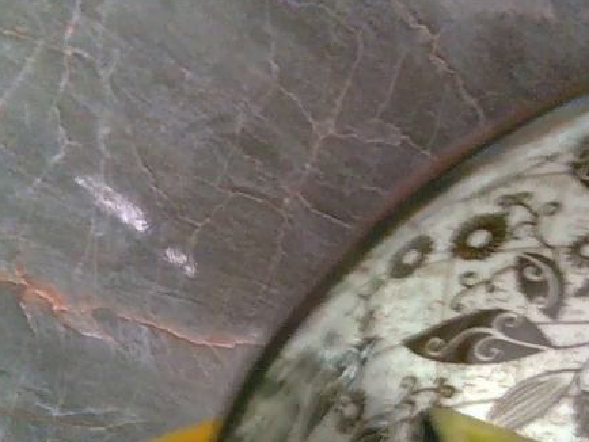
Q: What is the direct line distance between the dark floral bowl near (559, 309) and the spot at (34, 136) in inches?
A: Roughly 4 in
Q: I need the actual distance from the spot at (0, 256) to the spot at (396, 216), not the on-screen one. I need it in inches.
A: Roughly 3 in
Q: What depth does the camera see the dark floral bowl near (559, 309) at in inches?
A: Roughly 4 in
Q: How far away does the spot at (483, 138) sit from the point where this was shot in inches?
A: Roughly 4 in
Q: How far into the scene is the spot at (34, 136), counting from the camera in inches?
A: Roughly 4 in
